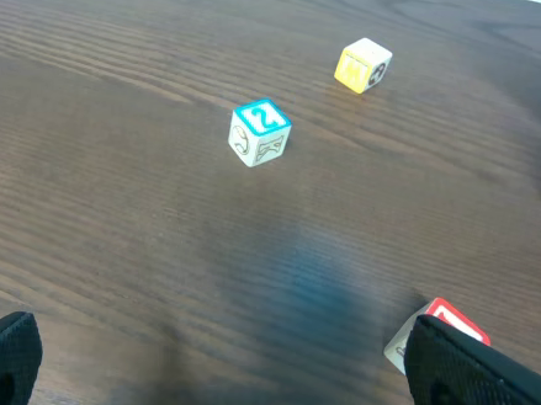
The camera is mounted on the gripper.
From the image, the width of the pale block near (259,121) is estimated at 4.3 centimetres.
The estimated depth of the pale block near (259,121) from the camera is 26.0 centimetres.
